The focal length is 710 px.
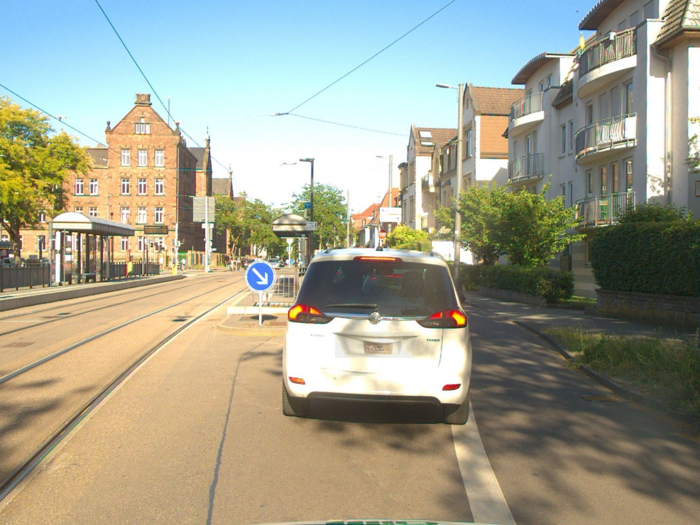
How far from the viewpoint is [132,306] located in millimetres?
22555

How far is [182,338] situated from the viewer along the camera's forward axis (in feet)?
45.1

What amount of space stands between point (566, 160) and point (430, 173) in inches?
1197

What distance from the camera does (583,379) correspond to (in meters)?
9.88

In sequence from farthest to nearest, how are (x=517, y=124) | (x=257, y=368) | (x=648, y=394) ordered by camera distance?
(x=517, y=124)
(x=257, y=368)
(x=648, y=394)

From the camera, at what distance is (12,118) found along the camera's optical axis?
5152cm

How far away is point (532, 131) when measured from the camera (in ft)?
122

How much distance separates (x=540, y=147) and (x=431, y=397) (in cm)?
3155

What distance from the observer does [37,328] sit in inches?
611

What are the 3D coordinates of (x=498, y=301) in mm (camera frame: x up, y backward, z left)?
(-1358, -25946, -5453)

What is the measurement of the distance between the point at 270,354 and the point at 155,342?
9.09ft

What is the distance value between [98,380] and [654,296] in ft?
41.9

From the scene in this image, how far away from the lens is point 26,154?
53292 millimetres

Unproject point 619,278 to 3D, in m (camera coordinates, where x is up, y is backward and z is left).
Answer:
(-0.40, -18.11, -6.88)

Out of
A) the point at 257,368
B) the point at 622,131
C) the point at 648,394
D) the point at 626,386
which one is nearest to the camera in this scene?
the point at 648,394

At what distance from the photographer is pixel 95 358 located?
10834 mm

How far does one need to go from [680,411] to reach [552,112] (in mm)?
29142

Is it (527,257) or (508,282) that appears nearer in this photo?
(508,282)

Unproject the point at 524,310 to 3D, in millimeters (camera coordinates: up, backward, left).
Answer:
(-1438, -22244, -5476)

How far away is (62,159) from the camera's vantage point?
187ft

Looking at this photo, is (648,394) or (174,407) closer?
(174,407)

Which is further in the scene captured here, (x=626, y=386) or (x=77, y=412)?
(x=626, y=386)

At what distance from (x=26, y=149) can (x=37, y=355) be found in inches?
1856
